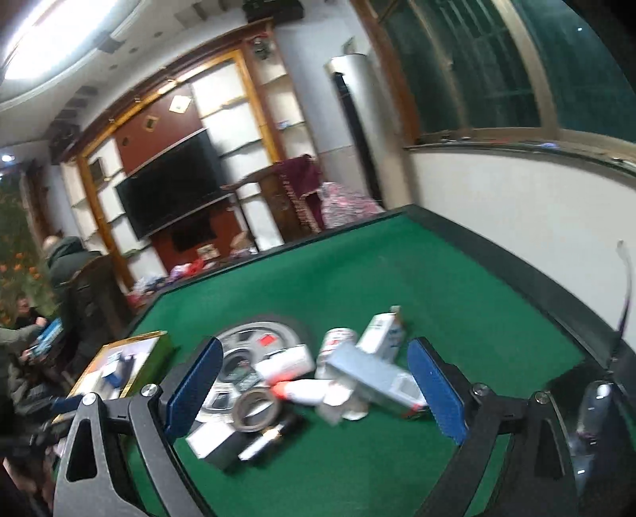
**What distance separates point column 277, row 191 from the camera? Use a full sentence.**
The z-distance from the camera to point column 277, row 191 is 1176 mm.

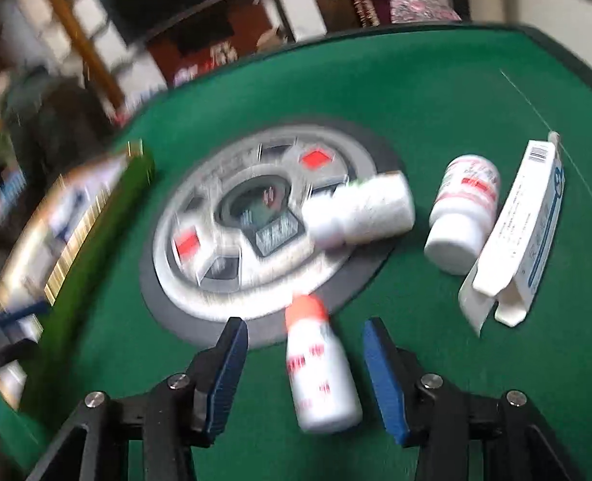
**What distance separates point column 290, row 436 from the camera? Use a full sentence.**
The z-distance from the camera to point column 290, row 436 is 120 mm.

